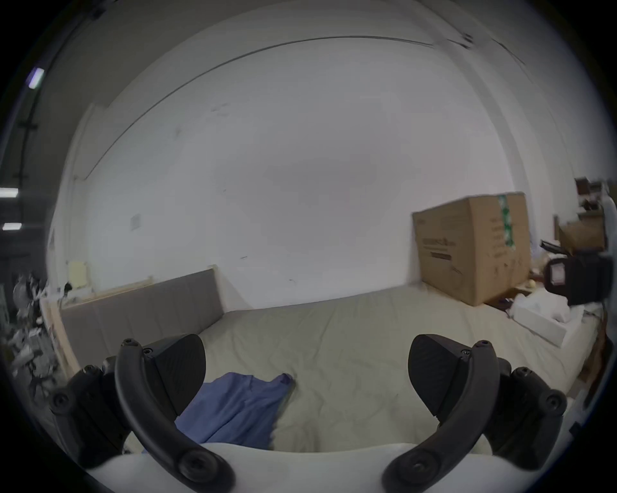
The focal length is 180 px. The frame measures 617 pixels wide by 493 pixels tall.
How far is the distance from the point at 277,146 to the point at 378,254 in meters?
1.095

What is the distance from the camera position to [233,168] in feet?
4.251

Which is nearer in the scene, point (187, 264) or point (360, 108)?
point (360, 108)

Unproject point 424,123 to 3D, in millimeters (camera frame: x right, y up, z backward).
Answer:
(972, 1035, -1093)

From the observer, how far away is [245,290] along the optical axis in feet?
4.324

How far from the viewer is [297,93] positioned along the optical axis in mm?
1215

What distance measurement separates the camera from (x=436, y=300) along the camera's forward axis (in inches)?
28.06

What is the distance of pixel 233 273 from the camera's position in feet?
4.341

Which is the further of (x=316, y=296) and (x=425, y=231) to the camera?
(x=316, y=296)

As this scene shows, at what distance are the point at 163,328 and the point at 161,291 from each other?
195mm

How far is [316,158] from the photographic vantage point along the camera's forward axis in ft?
4.025

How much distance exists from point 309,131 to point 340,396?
60.36 inches

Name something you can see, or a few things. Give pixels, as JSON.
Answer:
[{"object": "blue shirt", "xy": [234, 414]}]

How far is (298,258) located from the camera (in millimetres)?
1271

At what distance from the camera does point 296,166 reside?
49.00 inches

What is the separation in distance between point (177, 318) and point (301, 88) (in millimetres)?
1959

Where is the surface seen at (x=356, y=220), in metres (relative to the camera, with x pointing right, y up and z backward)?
(0.330, 0.185, -1.220)

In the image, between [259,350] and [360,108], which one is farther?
[360,108]
